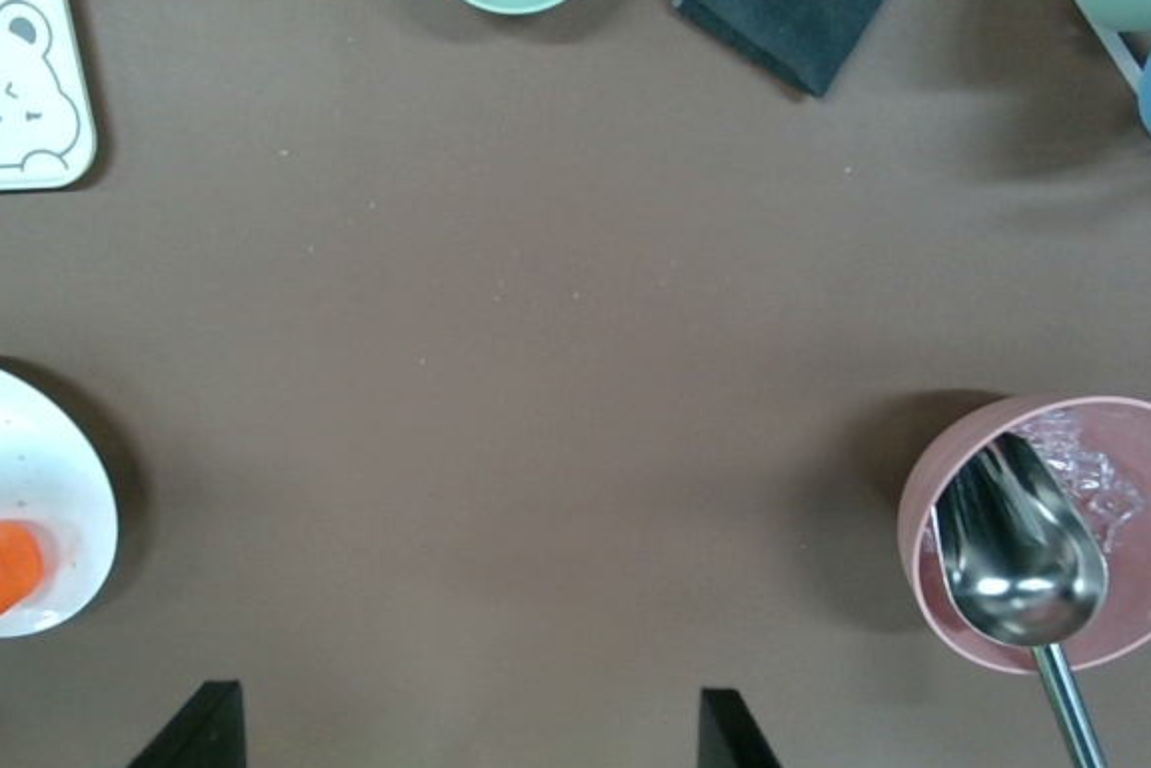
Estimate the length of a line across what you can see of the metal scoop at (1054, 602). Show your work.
True size ≈ 8.3 cm
Edges: (993, 641), (1105, 571)
Size in the image = √((1105 - 993)² + (641 - 571)²) = 132 px
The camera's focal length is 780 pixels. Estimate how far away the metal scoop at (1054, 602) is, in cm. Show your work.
Distance from the camera = focal length × true size / size in the image = 780 × 8.3 / 132 = 49.0 cm
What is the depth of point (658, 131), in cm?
50.1
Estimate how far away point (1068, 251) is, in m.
0.522
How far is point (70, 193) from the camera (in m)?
0.515
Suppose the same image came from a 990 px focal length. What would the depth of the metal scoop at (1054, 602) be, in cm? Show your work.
Distance from the camera = focal length × true size / size in the image = 990 × 8.3 / 132 = 62.2 cm
